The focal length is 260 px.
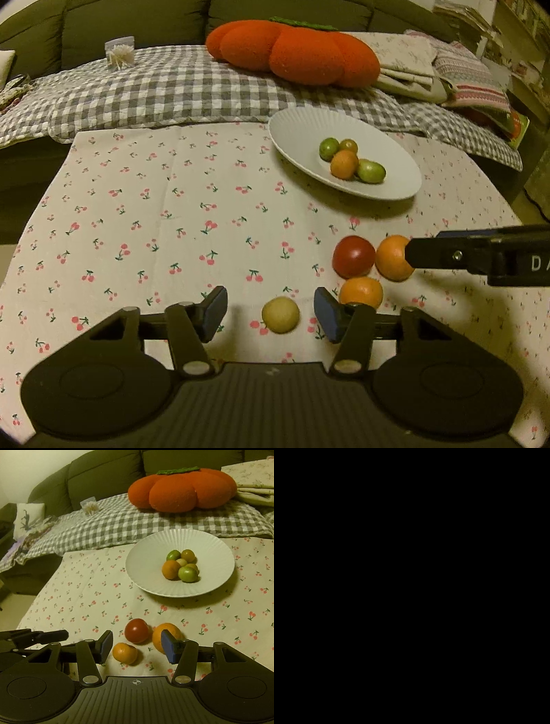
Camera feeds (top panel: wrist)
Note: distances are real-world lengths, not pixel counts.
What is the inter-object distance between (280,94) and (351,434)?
444 mm

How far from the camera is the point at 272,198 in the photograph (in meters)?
0.277

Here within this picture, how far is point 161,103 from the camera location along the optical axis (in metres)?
0.345

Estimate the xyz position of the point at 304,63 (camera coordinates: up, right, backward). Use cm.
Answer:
(26.0, 4.9, -35.7)

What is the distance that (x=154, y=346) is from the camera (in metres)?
0.154

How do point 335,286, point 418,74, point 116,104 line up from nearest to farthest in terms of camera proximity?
point 335,286 → point 116,104 → point 418,74

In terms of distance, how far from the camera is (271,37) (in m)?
0.352

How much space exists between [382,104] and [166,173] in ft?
1.444

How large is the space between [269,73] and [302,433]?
0.497m

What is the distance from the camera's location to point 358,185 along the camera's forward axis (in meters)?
0.295

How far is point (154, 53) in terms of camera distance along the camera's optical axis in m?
0.556

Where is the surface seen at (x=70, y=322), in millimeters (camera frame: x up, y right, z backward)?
(-79, -169, -149)

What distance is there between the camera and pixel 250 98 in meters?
0.380

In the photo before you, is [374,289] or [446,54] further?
[446,54]

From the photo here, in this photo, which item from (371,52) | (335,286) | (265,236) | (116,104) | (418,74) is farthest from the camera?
(418,74)

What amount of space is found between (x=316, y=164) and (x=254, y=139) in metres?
0.100

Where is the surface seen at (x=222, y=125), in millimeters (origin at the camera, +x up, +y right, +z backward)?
(153, -80, -373)

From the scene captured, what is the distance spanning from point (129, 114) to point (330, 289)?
0.380m

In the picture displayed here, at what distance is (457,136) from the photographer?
0.493 m

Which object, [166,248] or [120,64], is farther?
[120,64]

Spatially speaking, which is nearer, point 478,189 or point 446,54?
point 478,189

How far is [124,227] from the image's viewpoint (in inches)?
8.82

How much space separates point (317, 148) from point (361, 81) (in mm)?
206
